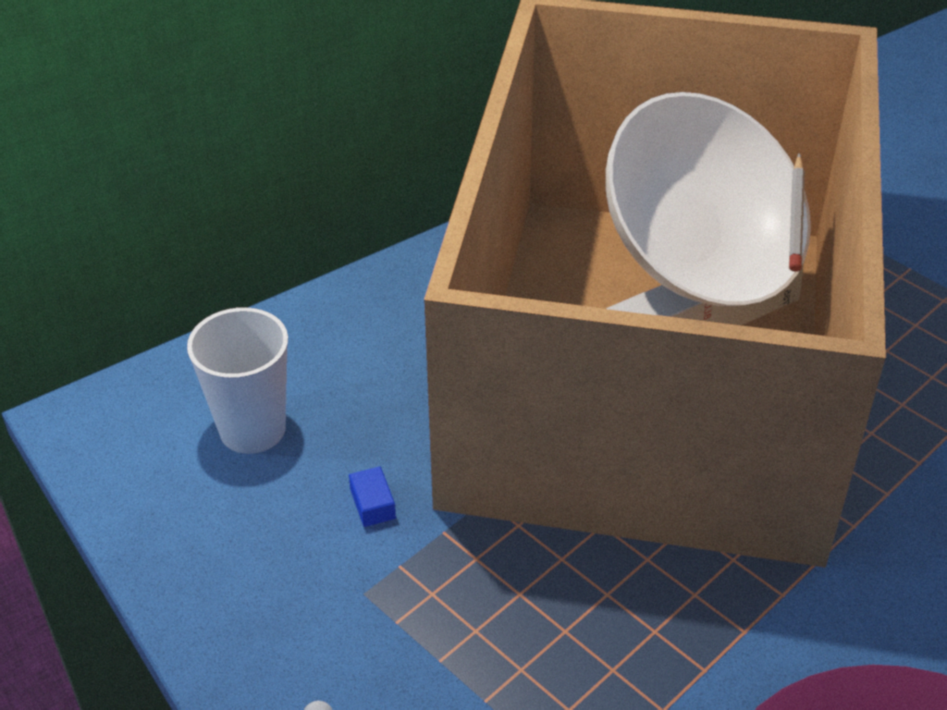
**Question:** What's the z-distance of the cup at [249, 395] from the camera in metres? Digits only.
**Answer:** 1.061

**Question:** Estimate how far from the lens the bowl at [704, 200] is. I need it in metres. Digits only.
**Answer:** 1.144

**Question:** Range to the block at [372, 496] in metres? Digits only.
**Answer:** 1.060

**Question:** What's the depth to the point at [809, 159] in metres? Digits only.
**Answer:** 1.248

